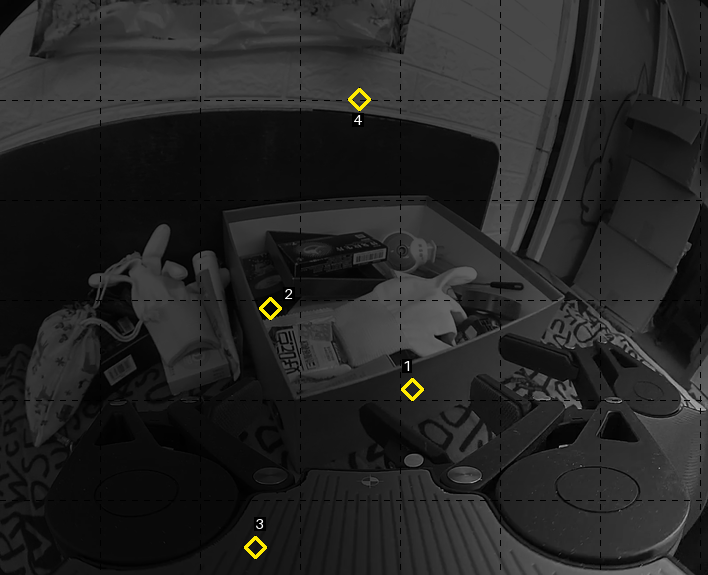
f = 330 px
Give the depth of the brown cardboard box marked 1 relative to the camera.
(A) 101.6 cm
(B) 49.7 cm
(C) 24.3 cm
(C) 24.3 cm
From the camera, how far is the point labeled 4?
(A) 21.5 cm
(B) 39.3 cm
(B) 39.3 cm
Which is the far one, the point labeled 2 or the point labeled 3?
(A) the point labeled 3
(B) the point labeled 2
(B) the point labeled 2
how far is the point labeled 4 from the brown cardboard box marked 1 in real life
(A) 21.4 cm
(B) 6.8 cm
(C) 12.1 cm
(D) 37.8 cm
(D) 37.8 cm
